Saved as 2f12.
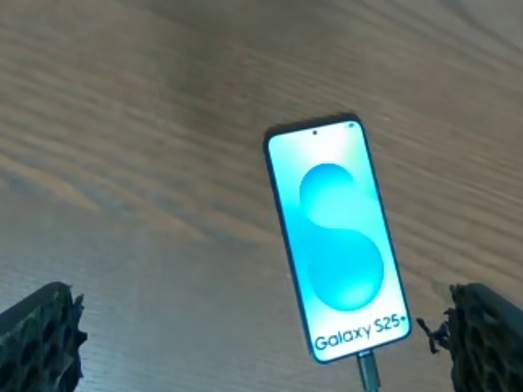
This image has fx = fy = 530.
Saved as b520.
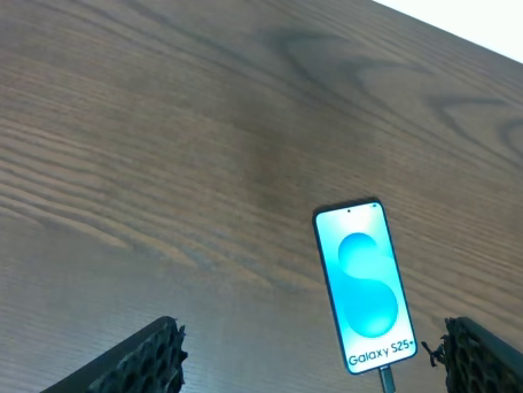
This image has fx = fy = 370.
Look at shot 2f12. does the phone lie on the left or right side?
Right

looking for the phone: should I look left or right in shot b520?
Right

